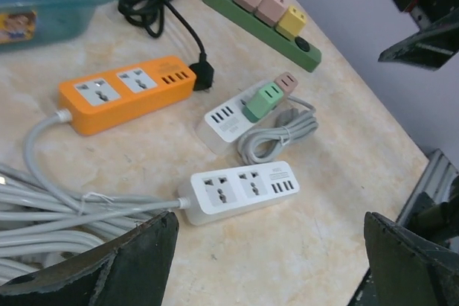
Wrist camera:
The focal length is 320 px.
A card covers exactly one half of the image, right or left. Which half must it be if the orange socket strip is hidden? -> left
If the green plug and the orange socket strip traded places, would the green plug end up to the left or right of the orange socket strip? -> left
